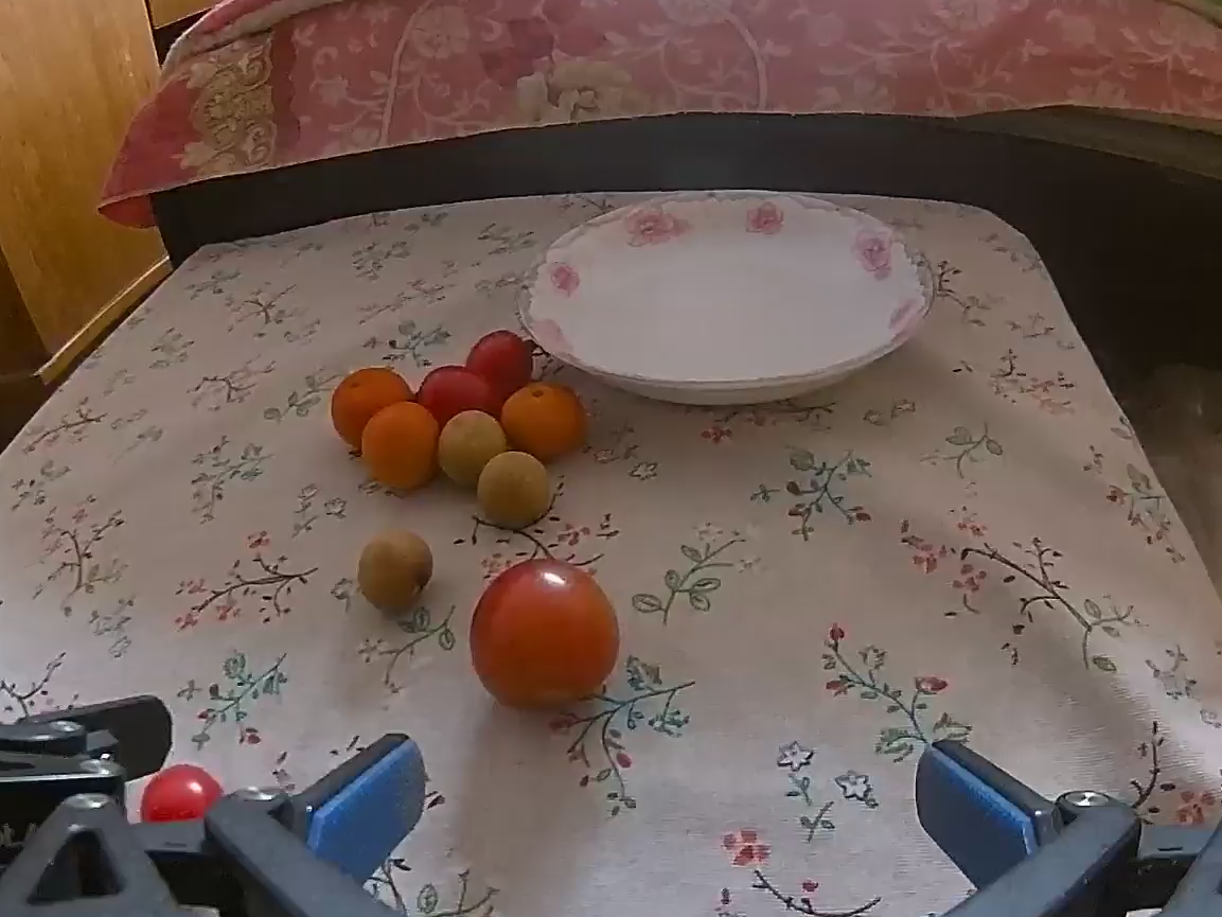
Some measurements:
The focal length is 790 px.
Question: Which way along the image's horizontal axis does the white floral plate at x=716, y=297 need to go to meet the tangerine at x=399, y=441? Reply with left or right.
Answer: left

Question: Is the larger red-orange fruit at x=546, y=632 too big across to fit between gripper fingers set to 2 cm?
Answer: yes

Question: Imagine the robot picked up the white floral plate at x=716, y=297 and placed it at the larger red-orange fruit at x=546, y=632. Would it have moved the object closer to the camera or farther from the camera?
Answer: closer

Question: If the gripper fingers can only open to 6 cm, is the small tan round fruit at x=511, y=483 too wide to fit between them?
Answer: no

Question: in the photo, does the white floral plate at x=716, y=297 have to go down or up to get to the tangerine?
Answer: down

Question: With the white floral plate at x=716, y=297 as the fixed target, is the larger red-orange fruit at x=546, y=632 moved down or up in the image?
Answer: up

